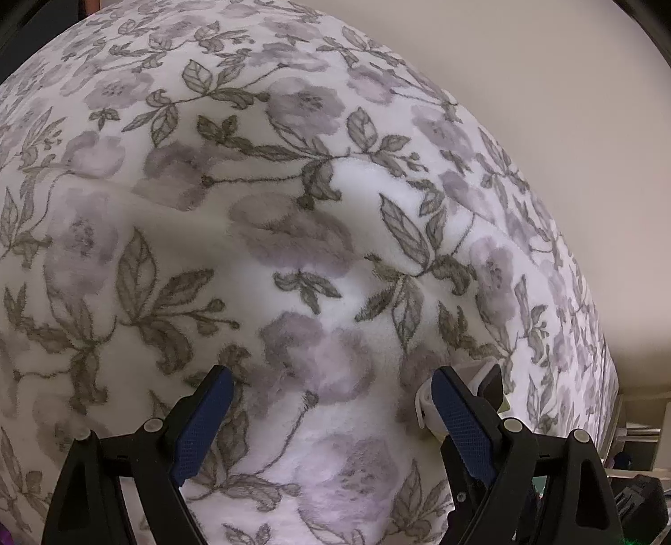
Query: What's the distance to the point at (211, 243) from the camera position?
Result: It's roughly 13.5 centimeters from the lens.
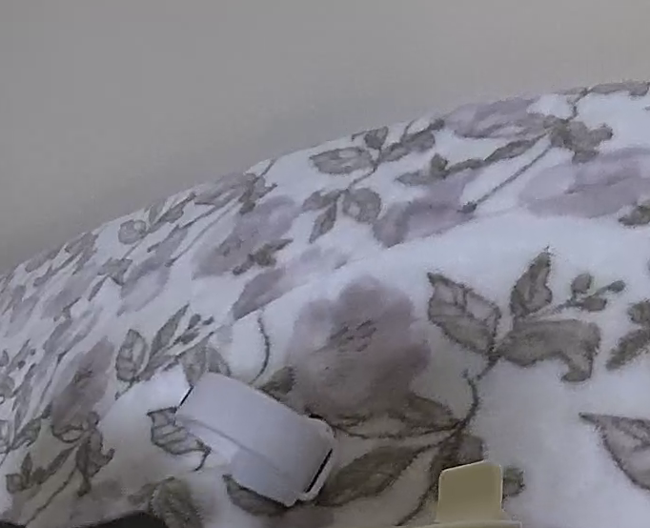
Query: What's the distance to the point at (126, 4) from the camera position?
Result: It's roughly 40.4 centimeters from the lens.
